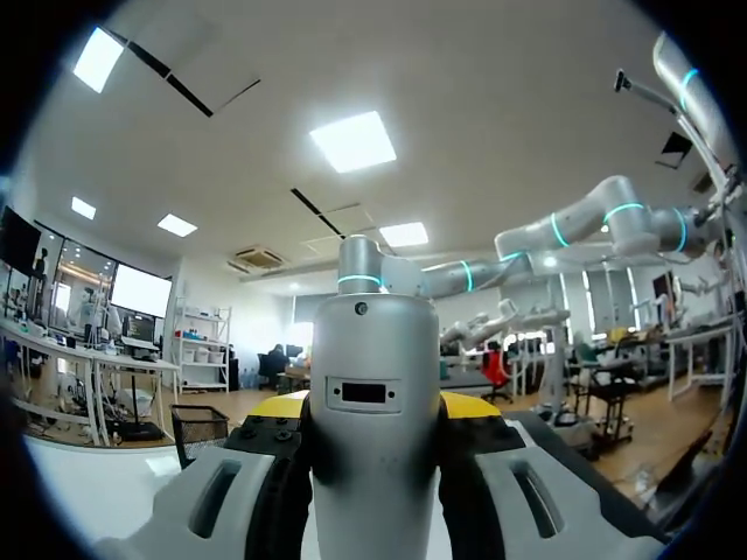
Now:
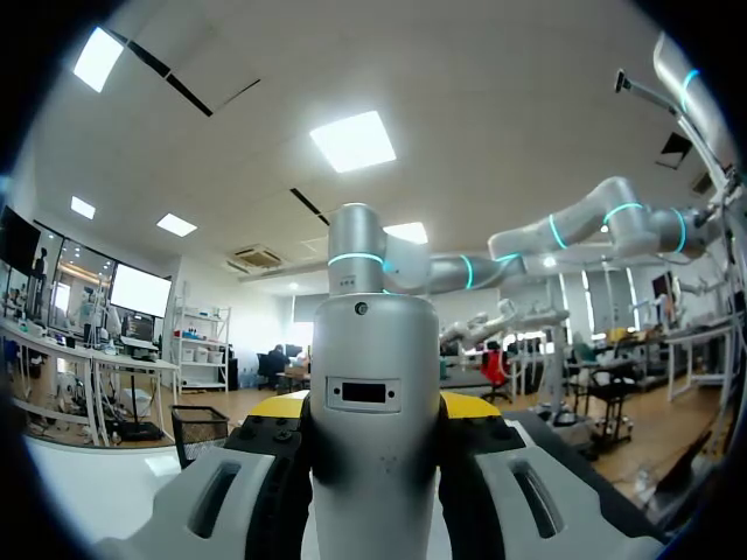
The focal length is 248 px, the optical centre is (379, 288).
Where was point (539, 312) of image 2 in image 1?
[540, 312]
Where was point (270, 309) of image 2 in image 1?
[270, 309]
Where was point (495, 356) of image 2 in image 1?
[496, 356]
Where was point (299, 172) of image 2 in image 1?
[299, 172]
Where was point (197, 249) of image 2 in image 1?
[198, 249]
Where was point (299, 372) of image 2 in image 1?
[299, 372]
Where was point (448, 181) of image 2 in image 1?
[449, 181]
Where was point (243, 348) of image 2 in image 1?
[244, 348]
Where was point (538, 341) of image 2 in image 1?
[539, 341]
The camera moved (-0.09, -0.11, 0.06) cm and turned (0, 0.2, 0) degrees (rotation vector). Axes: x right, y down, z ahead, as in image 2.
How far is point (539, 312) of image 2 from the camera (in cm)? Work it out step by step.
Match in image 1: (540, 312)
Lens distortion: too large to triangulate
Depth ≈ 168.5 cm
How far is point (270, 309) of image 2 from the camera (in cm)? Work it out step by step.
Match in image 1: (270, 309)
Lens distortion: too large to triangulate
Depth ≈ 563.6 cm
